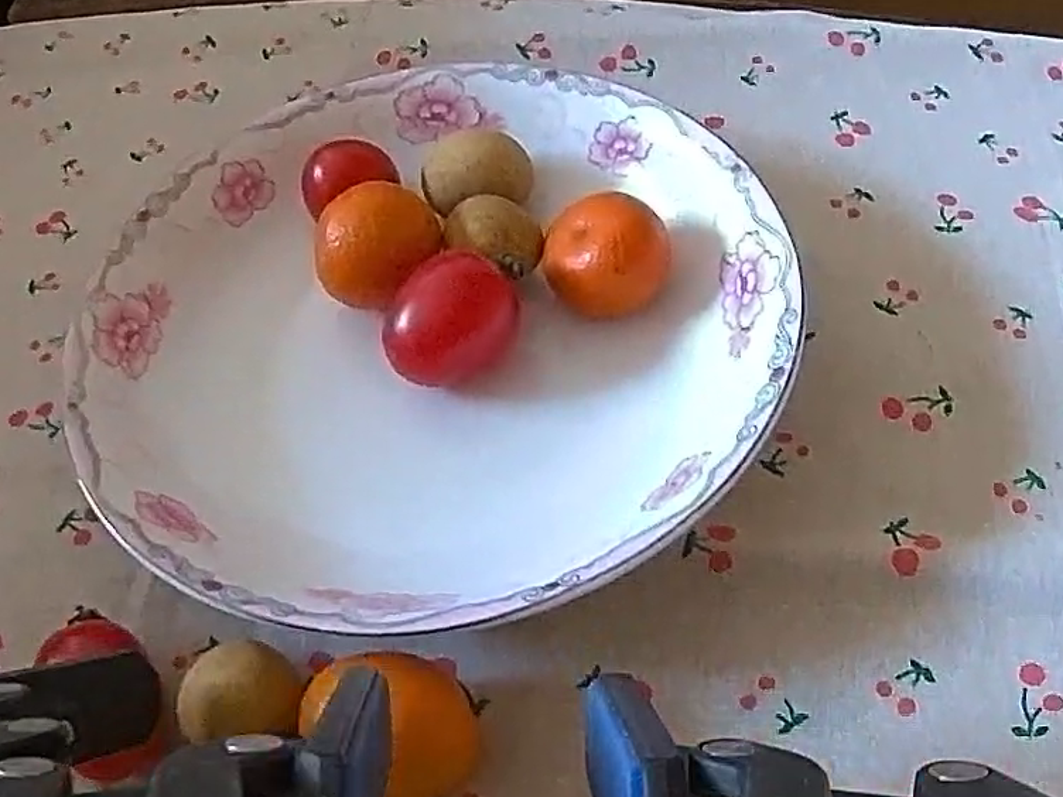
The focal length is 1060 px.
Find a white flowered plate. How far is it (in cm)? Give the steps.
Location: (332, 489)
Edges: (62, 418), (806, 280)
Apparent size = sqrt((806 - 62)^2 + (418 - 280)^2) = 757 px
Real size ≈ 18.2 cm
Distance from the camera = focal length * real size / apparent size = 1060 * 18.2 / 757 = 25.5 cm
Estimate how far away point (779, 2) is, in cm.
77.2
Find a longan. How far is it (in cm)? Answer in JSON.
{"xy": [236, 690], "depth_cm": 21.1}
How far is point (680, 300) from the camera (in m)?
0.270
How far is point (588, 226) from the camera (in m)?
0.263
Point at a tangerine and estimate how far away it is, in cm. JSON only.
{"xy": [431, 722], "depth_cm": 20.0}
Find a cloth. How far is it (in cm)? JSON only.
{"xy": [1039, 461], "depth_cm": 23.9}
